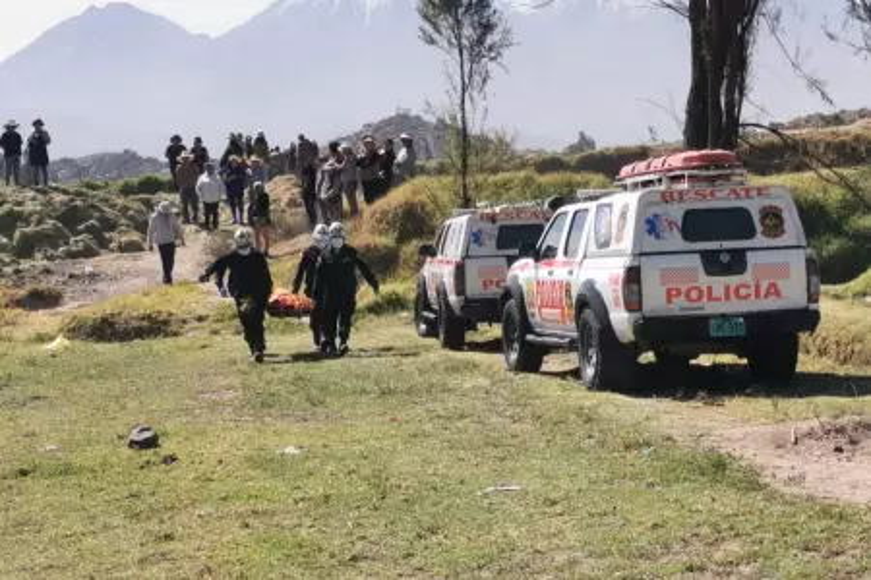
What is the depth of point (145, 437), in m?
10.156
